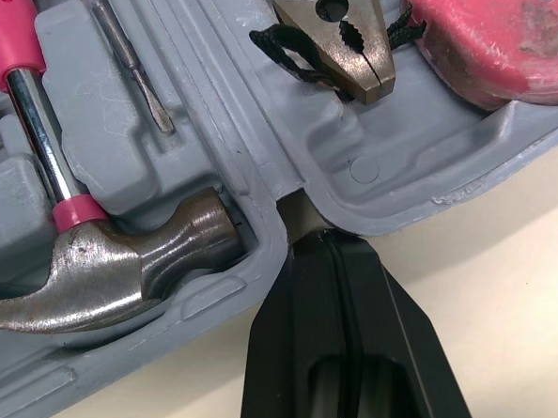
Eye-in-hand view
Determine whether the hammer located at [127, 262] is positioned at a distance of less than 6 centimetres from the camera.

no

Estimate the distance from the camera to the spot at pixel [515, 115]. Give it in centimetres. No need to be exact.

10 centimetres

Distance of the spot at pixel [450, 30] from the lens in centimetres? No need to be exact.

10 centimetres

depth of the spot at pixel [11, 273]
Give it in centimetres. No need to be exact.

11 centimetres

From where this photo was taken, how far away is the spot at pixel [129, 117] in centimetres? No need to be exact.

11 centimetres

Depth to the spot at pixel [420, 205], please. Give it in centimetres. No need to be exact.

9 centimetres

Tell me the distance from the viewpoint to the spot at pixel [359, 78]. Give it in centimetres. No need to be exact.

10 centimetres

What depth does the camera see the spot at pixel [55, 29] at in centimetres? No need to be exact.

11 centimetres

